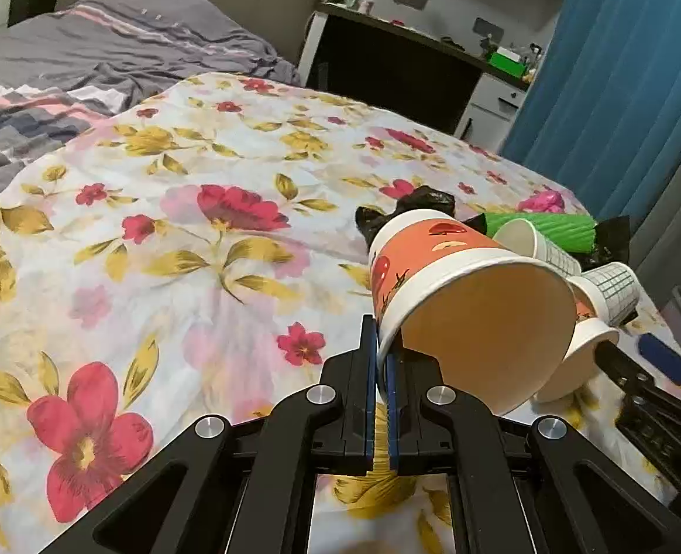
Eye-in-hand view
1. Find the depth of point x=440, y=33. In cm, please. Number only.
152.3
2. What's the as-the-crow-flies distance from point x=415, y=68 to point x=394, y=375 (cm)? Number only.
157.9
3. Calculate the distance from point x=296, y=279 to point x=440, y=33. In cm, please. Number only.
190.1
4. How far from point x=402, y=436 is point x=181, y=209 (cm)? Number only.
24.5
5. What's the camera depth reading for point x=296, y=279 (cm)? Number only.
24.3
6. Quick one: point x=181, y=209 or point x=415, y=68, which is farther out from the camera?
point x=415, y=68
7. I need to know which is nearer the camera, point x=319, y=65 or point x=394, y=375.
point x=394, y=375
8. What's the depth to point x=402, y=436 (cm)? Number only.
7.3
